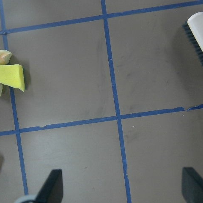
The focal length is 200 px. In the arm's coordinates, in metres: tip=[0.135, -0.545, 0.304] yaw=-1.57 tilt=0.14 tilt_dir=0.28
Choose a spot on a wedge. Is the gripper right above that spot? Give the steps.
Wedge: at (9, 76)
Going straight down, the gripper lands at: (117, 130)
Gap right in the image ≈ -0.244 m
Gap up in the image ≈ 0.130 m
Image right, in the arm's axes = (cos(yaw), sin(yaw)) = (cos(-1.57), sin(-1.57)) = (0.001, -1.000)
Image up, in the arm's axes = (-sin(yaw), cos(yaw)) = (1.000, 0.001)
Move = gap right × image right + gap up × image up = -0.244 × (0.001, -1.000) + 0.130 × (1.000, 0.001) = (0.130, 0.244) m
New position = tip + move = (0.135, -0.545) + (0.130, 0.244) = (0.265, -0.301) m
Length of the move = √(0.130² + 0.244²) = 0.276 m
Lined up (within 0.02 m)? 0.276 ≥ 0.02, so no
